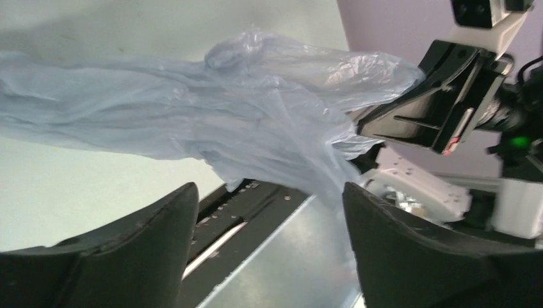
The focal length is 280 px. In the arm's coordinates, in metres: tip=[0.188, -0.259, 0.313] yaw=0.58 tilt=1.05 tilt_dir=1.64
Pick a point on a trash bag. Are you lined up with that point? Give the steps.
Trash bag: pixel (242, 110)
Where the gripper would land if lowered straight down: (129, 165)
Error right in the image ≈ 0.054 m
Error up in the image ≈ 0.058 m
Image right, in the arm's axes = (cos(yaw), sin(yaw)) = (cos(0.58), sin(0.58)) = (0.836, 0.548)
Image up, in the arm's axes = (-sin(yaw), cos(yaw)) = (-0.548, 0.836)
Move = error right * image right + error up * image up = 0.054 * (0.836, 0.548) + 0.058 * (-0.548, 0.836) = (0.013, 0.078) m
Goal = tip + move = (0.188, -0.259) + (0.013, 0.078) = (0.201, -0.181) m
Distance to move = sqrt(0.013^2 + 0.078^2) = 0.079 m
Lined up (within 0.02 m)? 0.079 >= 0.02, so no
